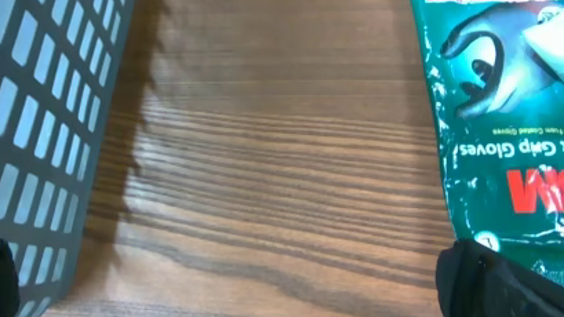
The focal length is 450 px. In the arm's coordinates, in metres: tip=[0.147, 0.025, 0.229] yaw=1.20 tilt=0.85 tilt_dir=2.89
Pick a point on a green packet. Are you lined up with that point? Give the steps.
Green packet: pixel (550, 197)
Going straight down, the gripper lands at: (278, 278)
Gap right in the image: about 0.186 m
Gap up in the image: about 0.052 m
Image right, in the arm's axes = (cos(yaw), sin(yaw)) = (cos(1.20), sin(1.20)) = (0.362, 0.932)
Image up, in the arm's axes = (-sin(yaw), cos(yaw)) = (-0.932, 0.362)
Move = gap right * image right + gap up * image up = 0.186 * (0.362, 0.932) + 0.052 * (-0.932, 0.362) = (0.019, 0.192) m
New position = tip + move = (0.147, 0.025) + (0.019, 0.192) = (0.166, 0.217) m
Distance to move = sqrt(0.019^2 + 0.192^2) = 0.193 m
Lined up (within 0.02 m)? 0.193 >= 0.02, so no
